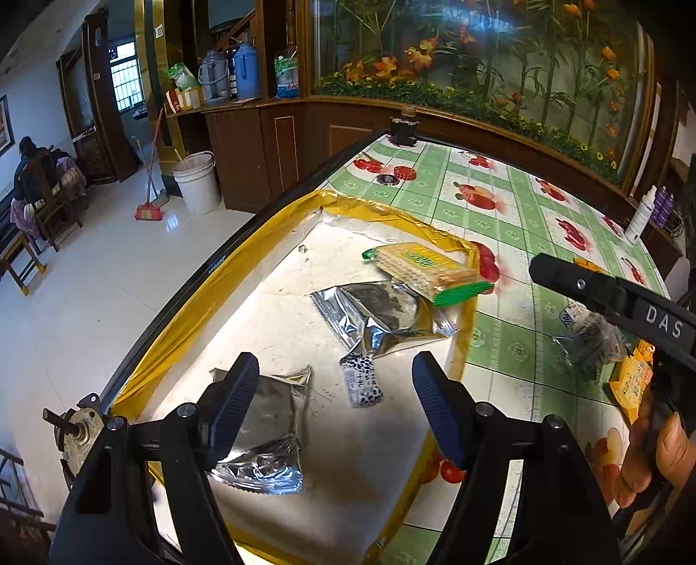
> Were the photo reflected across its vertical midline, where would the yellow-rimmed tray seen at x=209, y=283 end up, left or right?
right
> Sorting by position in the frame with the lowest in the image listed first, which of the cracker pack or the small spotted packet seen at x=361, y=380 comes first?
the small spotted packet
